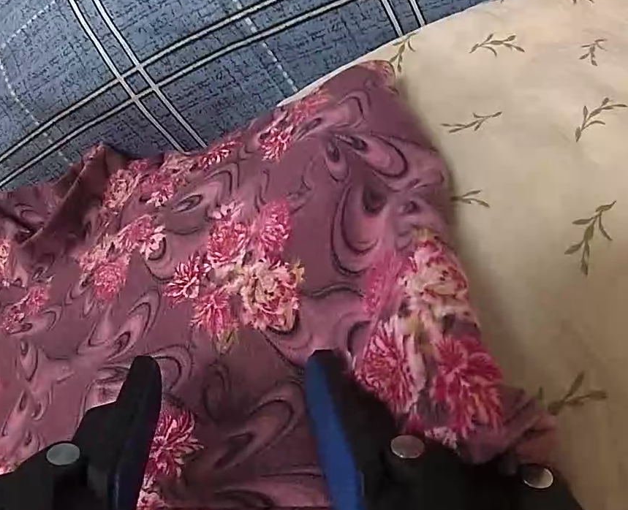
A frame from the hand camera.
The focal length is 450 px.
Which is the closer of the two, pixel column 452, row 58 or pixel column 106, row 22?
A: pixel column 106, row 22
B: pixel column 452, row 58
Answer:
B
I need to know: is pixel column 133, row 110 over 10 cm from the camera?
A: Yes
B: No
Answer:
A
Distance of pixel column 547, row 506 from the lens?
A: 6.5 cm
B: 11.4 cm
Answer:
A
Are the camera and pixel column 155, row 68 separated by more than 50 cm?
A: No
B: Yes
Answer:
A
